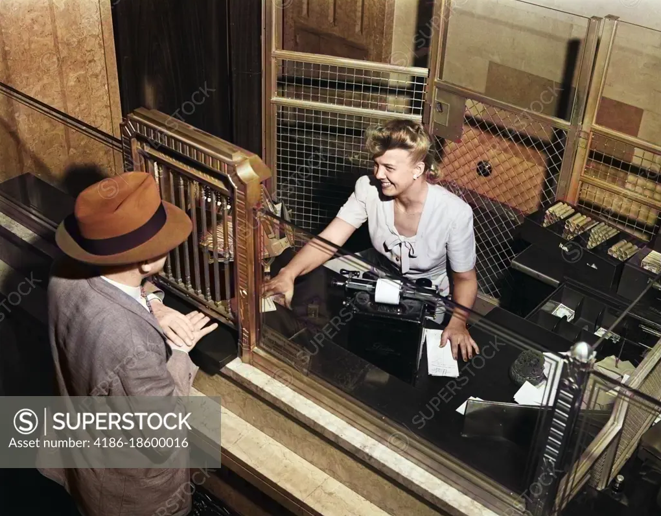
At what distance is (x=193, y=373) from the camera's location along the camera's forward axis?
2.90 metres

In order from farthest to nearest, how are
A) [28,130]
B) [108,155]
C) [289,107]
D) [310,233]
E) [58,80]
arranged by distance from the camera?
[289,107] → [58,80] → [28,130] → [108,155] → [310,233]

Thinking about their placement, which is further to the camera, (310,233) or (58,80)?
(58,80)

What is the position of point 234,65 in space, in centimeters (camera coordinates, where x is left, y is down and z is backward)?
(55, -110, -457)

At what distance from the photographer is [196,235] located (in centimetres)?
284

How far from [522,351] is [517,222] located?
2.53m

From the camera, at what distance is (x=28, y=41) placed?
14.4 feet

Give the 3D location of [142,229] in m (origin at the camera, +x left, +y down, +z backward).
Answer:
(0.55, -0.08, -2.34)

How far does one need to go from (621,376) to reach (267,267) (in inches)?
50.9

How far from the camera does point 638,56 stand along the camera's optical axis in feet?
14.7

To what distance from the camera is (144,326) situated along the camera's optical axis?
96.4 inches

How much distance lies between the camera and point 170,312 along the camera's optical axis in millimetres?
2867

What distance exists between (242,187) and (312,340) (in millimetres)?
604

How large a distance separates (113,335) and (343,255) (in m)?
0.73

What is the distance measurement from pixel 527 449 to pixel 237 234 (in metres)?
1.14

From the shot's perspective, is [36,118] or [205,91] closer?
[36,118]

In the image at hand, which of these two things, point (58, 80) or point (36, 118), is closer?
point (36, 118)

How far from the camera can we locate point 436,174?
3.38 meters

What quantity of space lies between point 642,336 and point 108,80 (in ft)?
11.0

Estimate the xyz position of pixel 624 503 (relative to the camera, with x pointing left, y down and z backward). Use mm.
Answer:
(-925, 772, -2514)

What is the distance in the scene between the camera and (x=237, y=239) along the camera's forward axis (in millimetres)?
2641

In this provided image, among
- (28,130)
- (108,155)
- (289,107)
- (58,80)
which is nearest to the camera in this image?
(108,155)

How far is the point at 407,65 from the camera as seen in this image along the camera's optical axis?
5706 millimetres
